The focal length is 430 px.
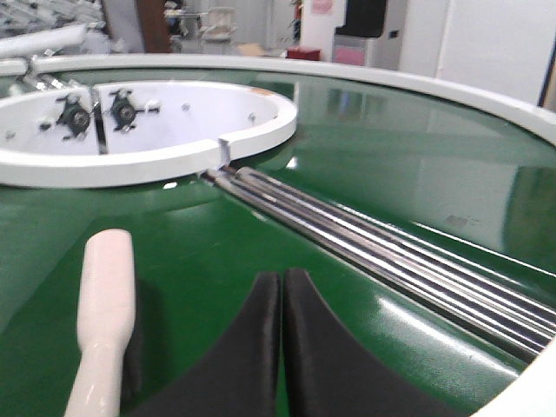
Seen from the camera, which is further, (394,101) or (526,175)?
(394,101)

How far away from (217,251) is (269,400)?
39.8 centimetres

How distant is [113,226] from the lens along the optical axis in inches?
20.04

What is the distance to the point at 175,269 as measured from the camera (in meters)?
0.431

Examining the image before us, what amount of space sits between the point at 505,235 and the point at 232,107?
741 mm

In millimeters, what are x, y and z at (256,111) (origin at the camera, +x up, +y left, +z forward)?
(198, 54, 1027)

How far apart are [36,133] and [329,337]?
101.3 cm

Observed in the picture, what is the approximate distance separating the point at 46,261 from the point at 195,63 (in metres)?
1.316

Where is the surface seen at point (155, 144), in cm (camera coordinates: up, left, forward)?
(13.2, 32.7, 113.8)

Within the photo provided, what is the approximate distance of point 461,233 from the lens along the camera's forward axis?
51.3 cm

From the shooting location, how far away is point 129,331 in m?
0.272

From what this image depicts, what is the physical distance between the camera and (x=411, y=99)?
1192 millimetres

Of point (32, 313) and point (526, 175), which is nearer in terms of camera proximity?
point (32, 313)

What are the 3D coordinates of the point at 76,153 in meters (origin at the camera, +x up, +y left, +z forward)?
(0.097, 0.482, 1.021)

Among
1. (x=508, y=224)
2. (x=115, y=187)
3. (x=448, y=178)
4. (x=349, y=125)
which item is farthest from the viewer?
(x=349, y=125)

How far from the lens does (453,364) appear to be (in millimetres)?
327

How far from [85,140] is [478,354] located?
0.967 metres

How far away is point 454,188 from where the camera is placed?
0.634m

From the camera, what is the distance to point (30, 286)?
0.404 m

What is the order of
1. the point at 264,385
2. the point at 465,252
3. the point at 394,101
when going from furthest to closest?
the point at 394,101 → the point at 465,252 → the point at 264,385

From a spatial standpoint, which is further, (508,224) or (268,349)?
(508,224)

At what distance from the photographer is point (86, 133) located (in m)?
1.028

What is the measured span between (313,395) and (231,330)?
0.028 metres
